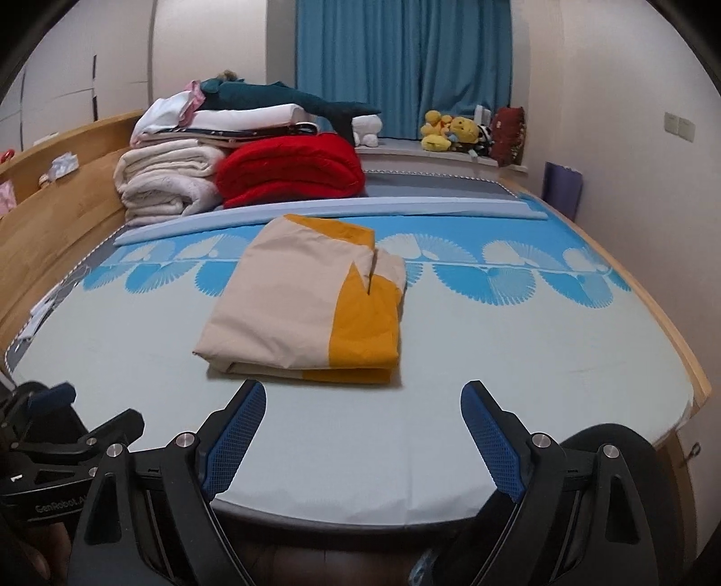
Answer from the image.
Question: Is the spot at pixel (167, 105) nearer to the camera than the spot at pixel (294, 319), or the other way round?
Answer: The spot at pixel (294, 319).

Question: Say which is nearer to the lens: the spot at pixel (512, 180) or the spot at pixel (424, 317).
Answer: The spot at pixel (424, 317).

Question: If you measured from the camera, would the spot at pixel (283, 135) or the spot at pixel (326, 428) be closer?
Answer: The spot at pixel (326, 428).

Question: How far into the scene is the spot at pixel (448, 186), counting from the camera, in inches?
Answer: 47.8 in.

